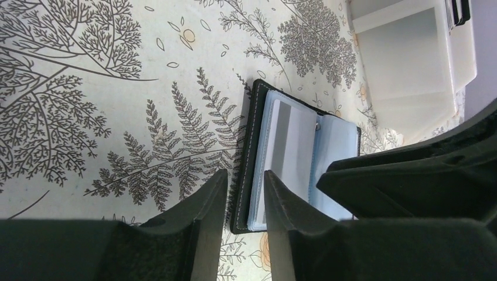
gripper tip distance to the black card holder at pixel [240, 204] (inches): 1
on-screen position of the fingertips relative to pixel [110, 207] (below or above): above
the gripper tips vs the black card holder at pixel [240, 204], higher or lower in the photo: higher
